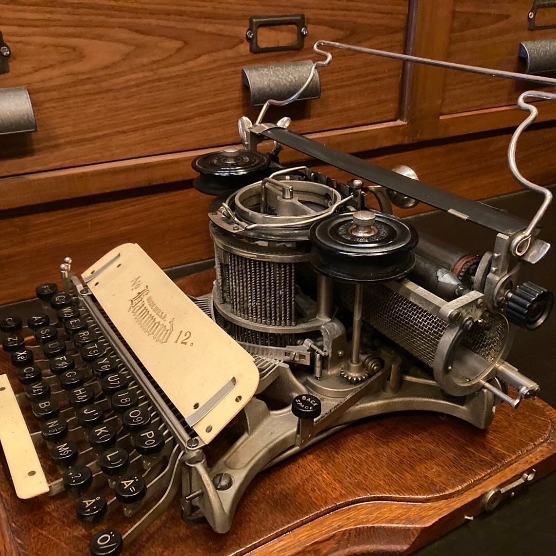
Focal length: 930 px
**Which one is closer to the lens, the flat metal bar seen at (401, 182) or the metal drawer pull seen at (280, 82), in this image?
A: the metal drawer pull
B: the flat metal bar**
B: the flat metal bar

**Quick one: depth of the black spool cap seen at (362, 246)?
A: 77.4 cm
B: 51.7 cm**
B: 51.7 cm

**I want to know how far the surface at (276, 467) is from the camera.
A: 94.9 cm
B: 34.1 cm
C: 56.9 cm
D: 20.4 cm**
C: 56.9 cm

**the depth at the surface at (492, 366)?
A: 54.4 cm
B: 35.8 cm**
A: 54.4 cm

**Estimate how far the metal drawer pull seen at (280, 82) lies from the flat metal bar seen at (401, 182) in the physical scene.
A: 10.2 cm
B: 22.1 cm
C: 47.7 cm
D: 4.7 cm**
B: 22.1 cm

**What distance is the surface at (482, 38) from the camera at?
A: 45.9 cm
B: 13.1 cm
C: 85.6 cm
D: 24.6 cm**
C: 85.6 cm

